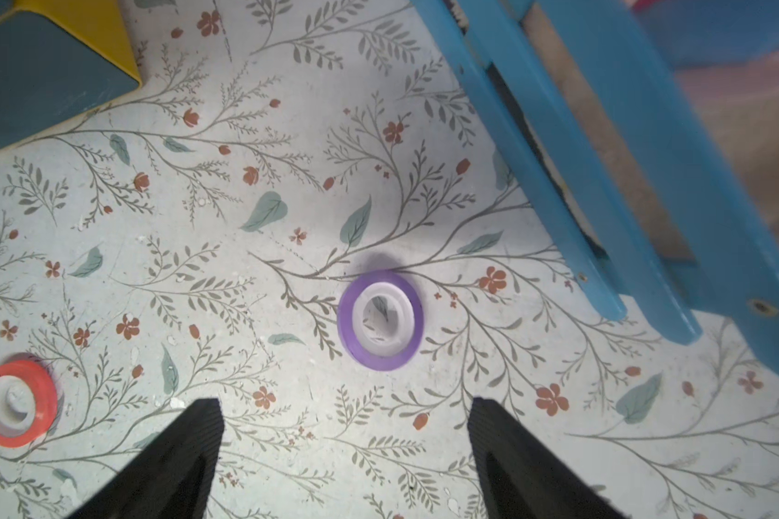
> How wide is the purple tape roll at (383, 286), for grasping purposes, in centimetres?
The span of the purple tape roll at (383, 286) from edge to edge is 5.4 centimetres.
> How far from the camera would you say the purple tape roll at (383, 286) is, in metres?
The camera is separated from the purple tape roll at (383, 286) by 0.198 metres.
